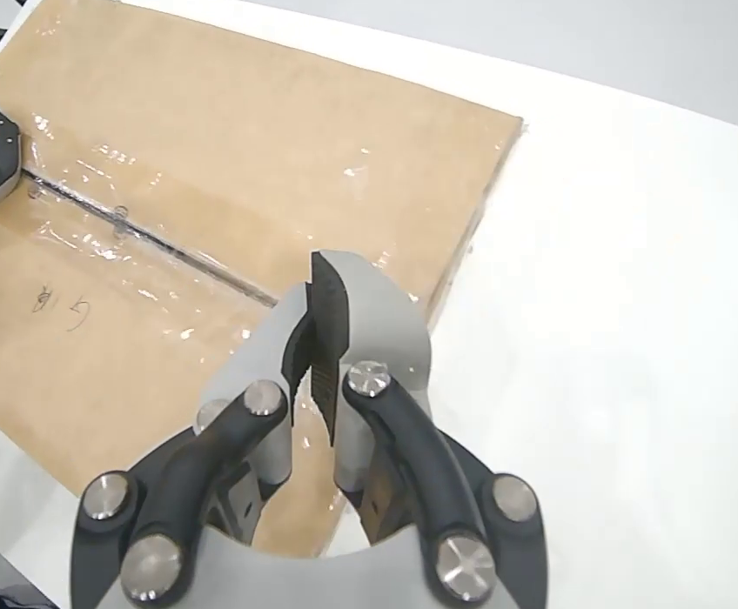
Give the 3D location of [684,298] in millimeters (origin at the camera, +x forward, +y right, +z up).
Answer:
(325, 231, 3)

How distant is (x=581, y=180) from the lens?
0.346 meters

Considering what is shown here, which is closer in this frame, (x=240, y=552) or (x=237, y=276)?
(x=240, y=552)

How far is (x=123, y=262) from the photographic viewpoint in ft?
0.671

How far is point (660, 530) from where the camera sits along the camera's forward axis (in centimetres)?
30.8

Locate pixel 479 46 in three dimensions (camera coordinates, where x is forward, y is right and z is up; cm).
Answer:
(103.2, 28.3, 65.3)

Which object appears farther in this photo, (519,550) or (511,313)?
(511,313)

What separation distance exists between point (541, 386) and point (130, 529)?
1.016 ft

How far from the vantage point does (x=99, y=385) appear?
0.197 metres

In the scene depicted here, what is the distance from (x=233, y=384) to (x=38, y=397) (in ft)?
0.584

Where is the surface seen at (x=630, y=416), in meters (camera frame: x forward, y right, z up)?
(0.320, 0.183, -0.079)

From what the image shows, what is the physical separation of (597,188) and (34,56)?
421 millimetres

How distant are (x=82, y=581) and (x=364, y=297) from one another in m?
0.069

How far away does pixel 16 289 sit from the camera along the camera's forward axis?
209 millimetres

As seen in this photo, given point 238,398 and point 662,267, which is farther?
point 662,267

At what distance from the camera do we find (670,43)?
0.982 metres

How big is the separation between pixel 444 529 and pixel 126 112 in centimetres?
25.4

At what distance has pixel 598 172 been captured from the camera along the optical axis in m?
0.345

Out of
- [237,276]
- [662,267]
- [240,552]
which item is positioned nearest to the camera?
[240,552]

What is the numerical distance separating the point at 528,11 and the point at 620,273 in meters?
1.032

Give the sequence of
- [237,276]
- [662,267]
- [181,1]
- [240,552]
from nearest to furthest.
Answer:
[240,552], [237,276], [662,267], [181,1]

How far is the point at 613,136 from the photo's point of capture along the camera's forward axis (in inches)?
13.66

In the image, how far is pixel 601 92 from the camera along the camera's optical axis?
35.3 cm
